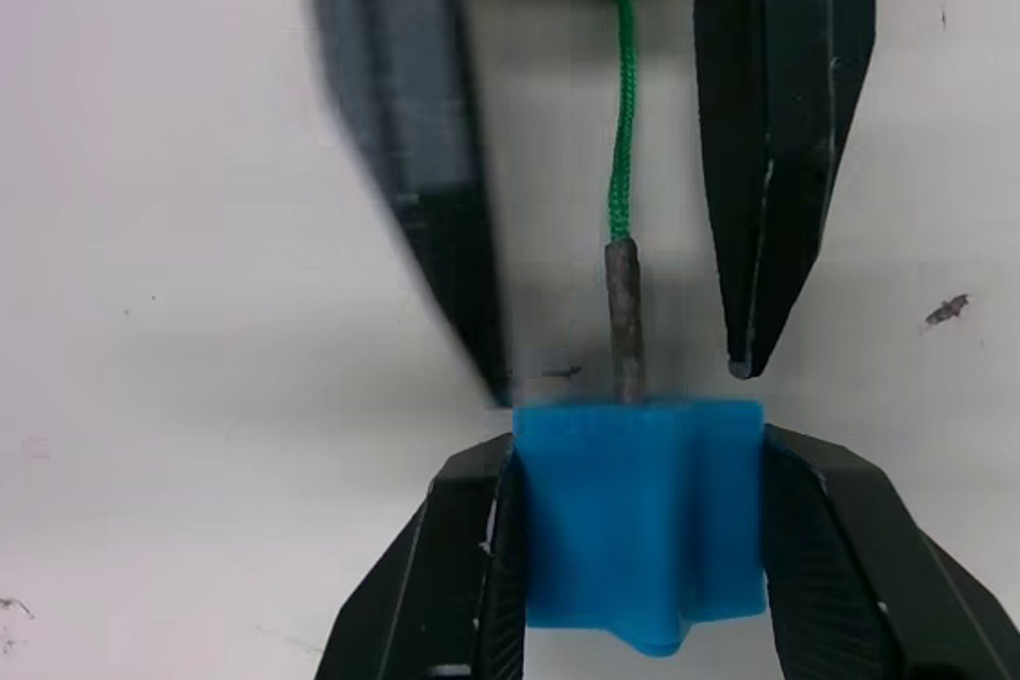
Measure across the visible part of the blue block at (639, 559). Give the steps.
Physical size ≈ 2.9 cm
Edge pixels: (638, 405), (641, 652)
Size in the image = sqrt((641 - 638)^2 + (652 - 405)^2) = 247 px
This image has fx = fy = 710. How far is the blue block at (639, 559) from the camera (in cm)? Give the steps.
Distance = focal length * physical size / size in the image = 710 * 2.9 / 247 = 8.3 cm
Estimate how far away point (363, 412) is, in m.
0.102
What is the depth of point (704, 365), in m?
0.103
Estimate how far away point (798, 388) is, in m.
0.103
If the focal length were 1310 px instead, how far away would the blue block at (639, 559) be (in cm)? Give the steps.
Distance = focal length * physical size / size in the image = 1310 * 2.9 / 247 = 15.4 cm
